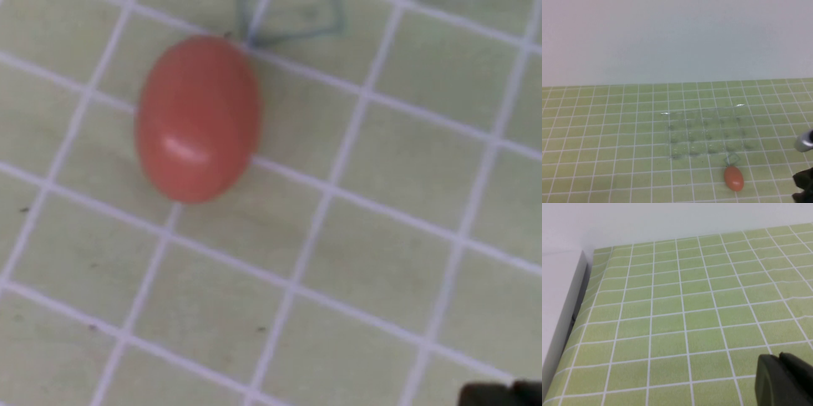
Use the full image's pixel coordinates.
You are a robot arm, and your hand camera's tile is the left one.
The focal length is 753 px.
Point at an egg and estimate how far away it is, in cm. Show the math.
Location: (197, 116)
Edge pixels: (193, 203), (202, 34)
Size in pixels = √((202 - 193)² + (203 - 34)²) = 169 px
True size ≈ 5.6 cm
Depth = focal length × true size / size in pixels = 753 × 5.6 / 169 = 25.0 cm
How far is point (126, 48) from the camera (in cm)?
28.6
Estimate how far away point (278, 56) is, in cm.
28.3
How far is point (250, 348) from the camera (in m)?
0.261
